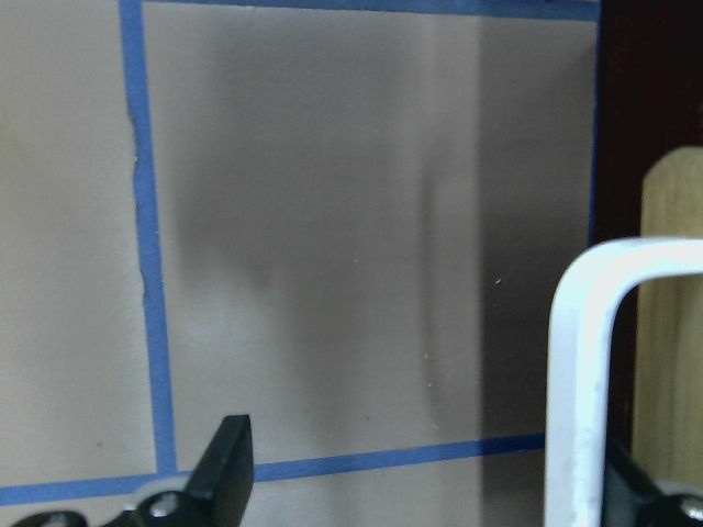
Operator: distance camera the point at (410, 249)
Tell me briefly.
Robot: The range from the camera to the point at (410, 249) is 282 mm.
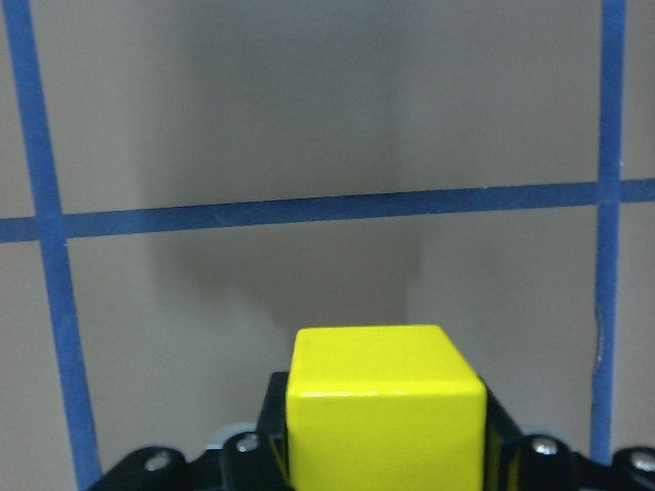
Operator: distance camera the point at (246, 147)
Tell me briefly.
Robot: The range from the camera to the point at (246, 147) is 205 mm.
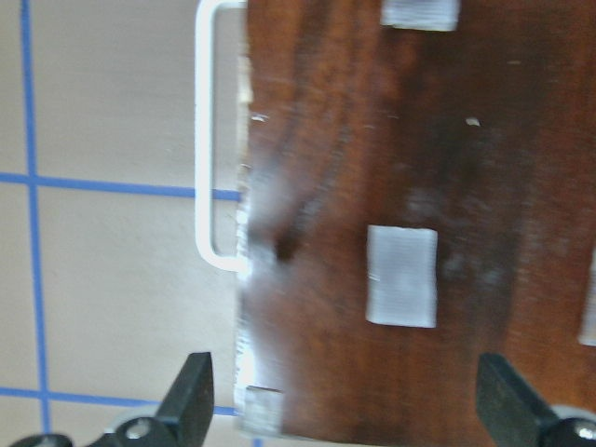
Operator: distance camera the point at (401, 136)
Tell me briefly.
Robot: The range from the camera to the point at (401, 136) is 240 mm.
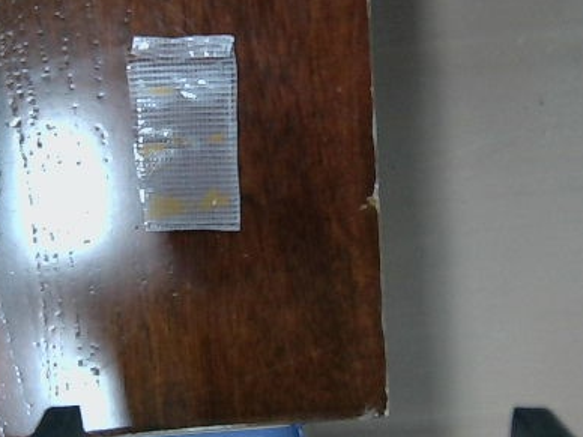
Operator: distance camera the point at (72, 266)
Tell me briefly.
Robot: The range from the camera to the point at (72, 266) is 229 mm.
